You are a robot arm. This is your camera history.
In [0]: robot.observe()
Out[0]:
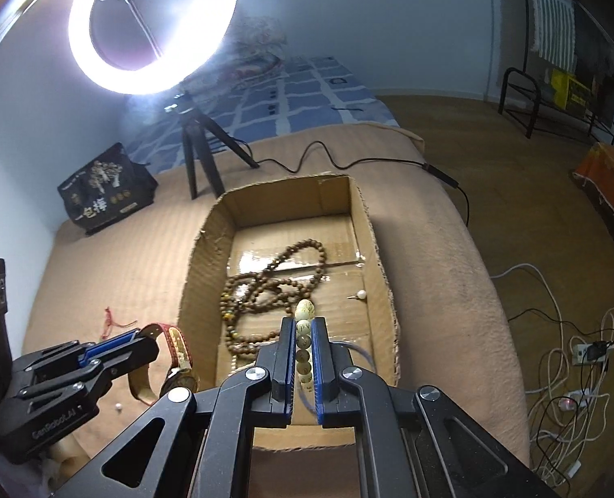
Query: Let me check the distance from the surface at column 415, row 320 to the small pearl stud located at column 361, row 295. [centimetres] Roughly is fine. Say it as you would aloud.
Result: six centimetres
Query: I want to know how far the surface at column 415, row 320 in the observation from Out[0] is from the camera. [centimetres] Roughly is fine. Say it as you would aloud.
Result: twenty-three centimetres
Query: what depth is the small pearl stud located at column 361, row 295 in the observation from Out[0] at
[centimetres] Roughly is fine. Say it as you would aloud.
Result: twenty-four centimetres
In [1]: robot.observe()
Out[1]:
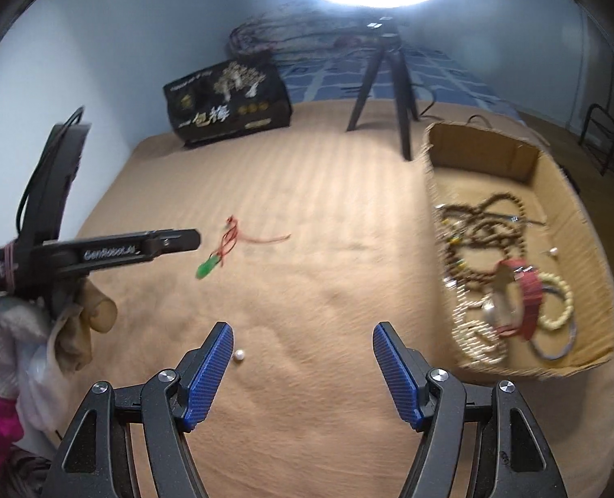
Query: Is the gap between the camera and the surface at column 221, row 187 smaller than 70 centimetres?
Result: yes
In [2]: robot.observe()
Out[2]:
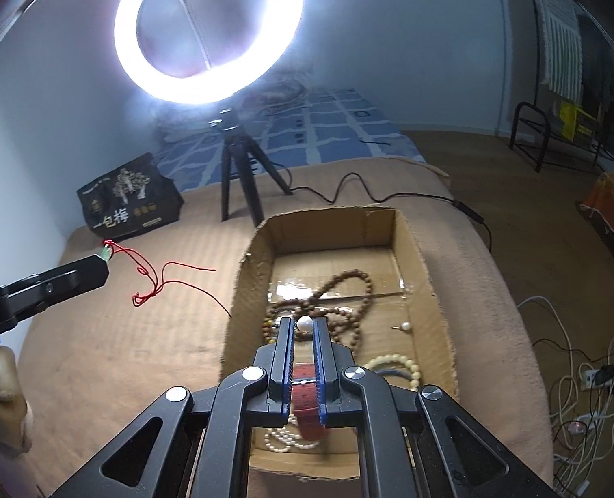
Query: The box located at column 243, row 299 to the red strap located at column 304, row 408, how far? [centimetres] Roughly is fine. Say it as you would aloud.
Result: twelve centimetres
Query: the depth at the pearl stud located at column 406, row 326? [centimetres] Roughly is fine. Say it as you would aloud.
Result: twenty-three centimetres
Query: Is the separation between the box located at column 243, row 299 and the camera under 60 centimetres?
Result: yes
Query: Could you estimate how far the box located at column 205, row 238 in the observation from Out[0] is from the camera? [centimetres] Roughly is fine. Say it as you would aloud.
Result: twenty-six centimetres
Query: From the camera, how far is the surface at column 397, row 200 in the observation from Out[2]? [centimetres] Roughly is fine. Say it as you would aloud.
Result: thirty-nine centimetres
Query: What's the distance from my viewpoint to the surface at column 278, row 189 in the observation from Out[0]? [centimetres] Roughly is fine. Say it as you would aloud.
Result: twenty-nine centimetres
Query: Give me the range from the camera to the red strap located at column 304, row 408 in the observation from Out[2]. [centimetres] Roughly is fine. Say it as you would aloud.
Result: fifteen centimetres
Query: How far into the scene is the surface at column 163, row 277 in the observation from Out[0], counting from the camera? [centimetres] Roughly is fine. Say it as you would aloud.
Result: thirty-two centimetres
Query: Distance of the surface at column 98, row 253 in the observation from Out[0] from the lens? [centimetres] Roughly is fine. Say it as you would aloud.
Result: thirty-nine centimetres
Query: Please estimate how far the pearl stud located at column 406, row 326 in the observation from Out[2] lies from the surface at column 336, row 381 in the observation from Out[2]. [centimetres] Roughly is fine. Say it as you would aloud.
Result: eighteen centimetres
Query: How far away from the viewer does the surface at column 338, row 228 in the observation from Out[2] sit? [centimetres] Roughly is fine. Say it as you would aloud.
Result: thirty centimetres
